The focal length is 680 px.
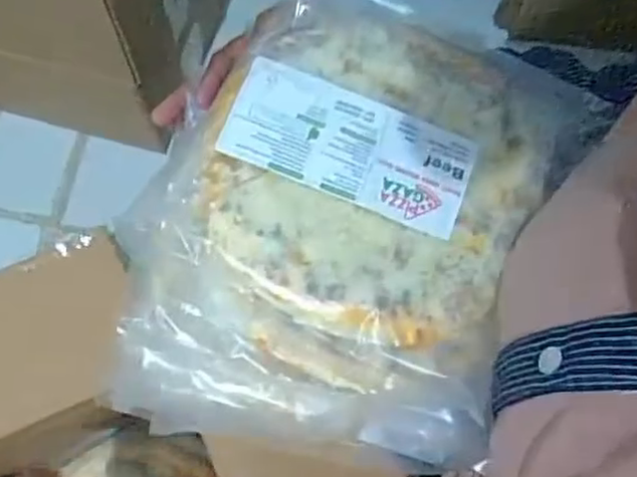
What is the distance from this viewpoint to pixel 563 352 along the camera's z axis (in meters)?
0.296

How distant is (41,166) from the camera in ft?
2.335

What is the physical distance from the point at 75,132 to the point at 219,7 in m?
0.203

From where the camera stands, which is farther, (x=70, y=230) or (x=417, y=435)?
(x=70, y=230)

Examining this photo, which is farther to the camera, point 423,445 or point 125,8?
point 125,8

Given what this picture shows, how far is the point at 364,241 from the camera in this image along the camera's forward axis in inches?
14.80

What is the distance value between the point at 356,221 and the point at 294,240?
1.44 inches

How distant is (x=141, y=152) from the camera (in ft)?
2.320

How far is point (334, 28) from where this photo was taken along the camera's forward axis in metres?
0.424

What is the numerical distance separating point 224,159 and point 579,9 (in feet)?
1.444

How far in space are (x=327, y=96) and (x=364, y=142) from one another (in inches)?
1.35

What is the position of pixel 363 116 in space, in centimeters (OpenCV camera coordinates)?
(2.6, -7.1, 40.0)

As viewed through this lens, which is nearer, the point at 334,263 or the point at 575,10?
the point at 334,263

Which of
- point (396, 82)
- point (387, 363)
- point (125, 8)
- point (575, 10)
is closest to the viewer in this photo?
point (387, 363)

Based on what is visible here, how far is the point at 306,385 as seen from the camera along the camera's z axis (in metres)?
0.379

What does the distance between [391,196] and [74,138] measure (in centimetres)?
45.5

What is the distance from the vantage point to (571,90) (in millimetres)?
428

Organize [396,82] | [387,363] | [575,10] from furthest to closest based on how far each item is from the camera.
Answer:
[575,10]
[396,82]
[387,363]

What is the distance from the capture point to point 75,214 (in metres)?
0.694

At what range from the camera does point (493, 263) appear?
383 mm

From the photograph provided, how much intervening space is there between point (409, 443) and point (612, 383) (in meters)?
0.143

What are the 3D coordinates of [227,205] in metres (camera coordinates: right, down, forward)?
(-0.050, -0.018, 0.374)

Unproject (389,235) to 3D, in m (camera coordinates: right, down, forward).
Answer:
(0.039, -0.002, 0.379)
